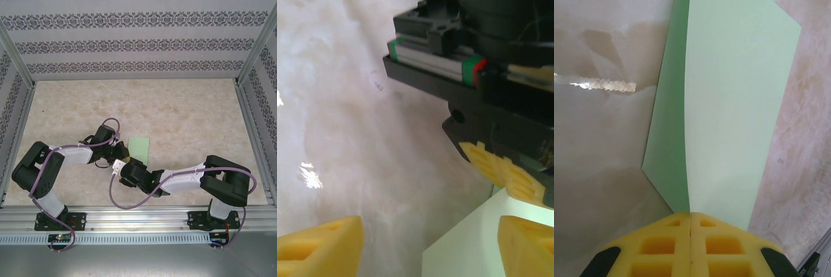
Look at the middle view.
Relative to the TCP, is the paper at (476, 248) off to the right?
Yes.
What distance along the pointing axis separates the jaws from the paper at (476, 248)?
1.1 in.
